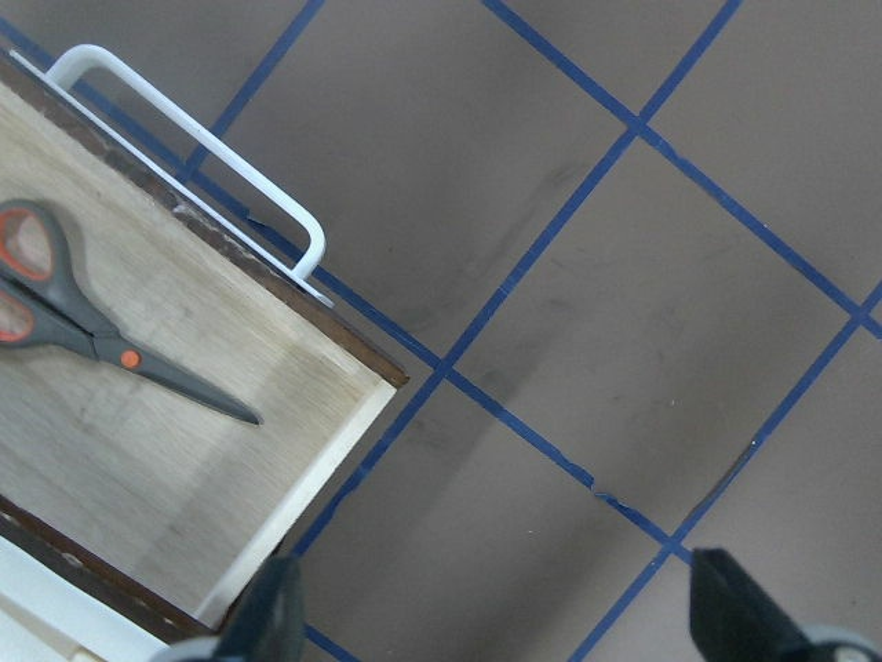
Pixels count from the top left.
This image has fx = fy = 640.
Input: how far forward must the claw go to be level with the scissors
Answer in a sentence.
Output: Along where the gripper points, the separation between its tips and the scissors is 205 millimeters.
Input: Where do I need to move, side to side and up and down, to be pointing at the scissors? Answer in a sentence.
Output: To center the scissors on the tool axis, the gripper moves 238 millimeters to the left and 54 millimeters up.
